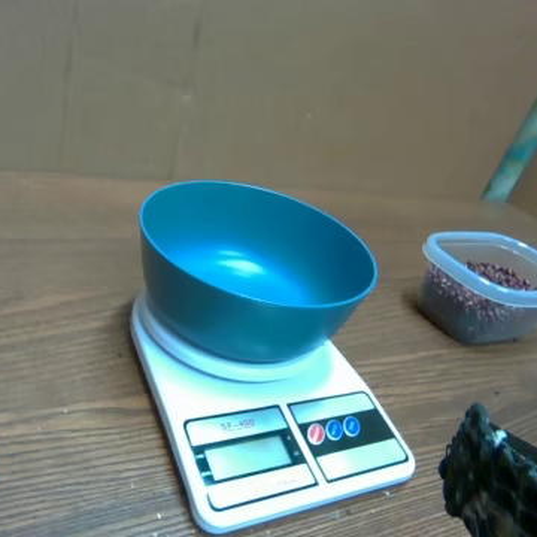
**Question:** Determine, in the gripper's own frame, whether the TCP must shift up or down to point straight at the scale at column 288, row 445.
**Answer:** down

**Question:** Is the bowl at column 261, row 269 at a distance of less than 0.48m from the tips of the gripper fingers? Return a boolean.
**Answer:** true

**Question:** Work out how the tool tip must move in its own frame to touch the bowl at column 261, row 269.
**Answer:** right: 0.028m, then down: 0.111m, then forward: 0.304m

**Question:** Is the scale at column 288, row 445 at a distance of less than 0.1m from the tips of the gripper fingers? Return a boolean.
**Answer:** false

